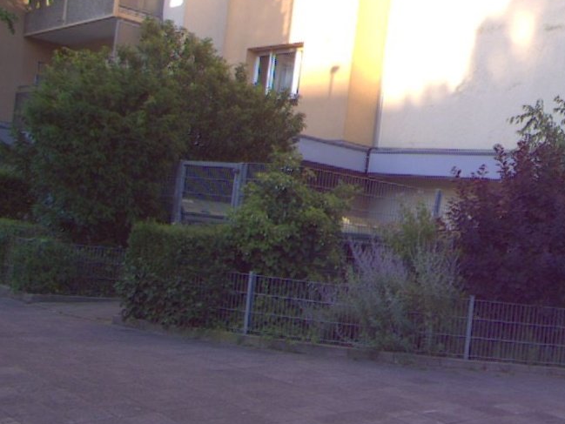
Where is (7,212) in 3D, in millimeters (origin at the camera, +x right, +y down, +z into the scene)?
(-4633, 48, 16489)

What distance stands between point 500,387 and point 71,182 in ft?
22.3

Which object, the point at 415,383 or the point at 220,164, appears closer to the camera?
the point at 415,383

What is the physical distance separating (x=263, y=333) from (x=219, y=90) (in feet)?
17.4

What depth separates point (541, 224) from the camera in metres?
9.76

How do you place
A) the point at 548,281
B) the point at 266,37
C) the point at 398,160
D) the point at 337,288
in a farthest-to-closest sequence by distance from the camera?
the point at 266,37
the point at 398,160
the point at 337,288
the point at 548,281

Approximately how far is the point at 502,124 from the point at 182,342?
27.4 feet

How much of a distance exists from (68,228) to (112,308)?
163 centimetres

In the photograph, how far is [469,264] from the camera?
920 cm

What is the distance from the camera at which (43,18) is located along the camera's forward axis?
86.9ft

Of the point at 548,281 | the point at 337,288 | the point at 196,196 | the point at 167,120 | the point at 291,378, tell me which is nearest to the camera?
the point at 291,378

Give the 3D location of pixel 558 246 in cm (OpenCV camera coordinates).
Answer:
(303, 36, 915)

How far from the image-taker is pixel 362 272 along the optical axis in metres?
9.45

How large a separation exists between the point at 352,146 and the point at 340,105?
2.85 feet

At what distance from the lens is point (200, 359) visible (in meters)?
8.89

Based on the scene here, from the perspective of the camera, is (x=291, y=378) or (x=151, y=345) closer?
(x=291, y=378)

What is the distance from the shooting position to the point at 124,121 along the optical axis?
12.4m

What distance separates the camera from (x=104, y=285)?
12494mm

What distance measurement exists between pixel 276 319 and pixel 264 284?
46 centimetres

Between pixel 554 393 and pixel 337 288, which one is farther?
pixel 337 288

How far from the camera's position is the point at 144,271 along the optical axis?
34.7 ft

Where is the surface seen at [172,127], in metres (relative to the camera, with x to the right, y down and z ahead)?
(-1.50, -1.16, 13.18)

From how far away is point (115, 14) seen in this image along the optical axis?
74.1ft
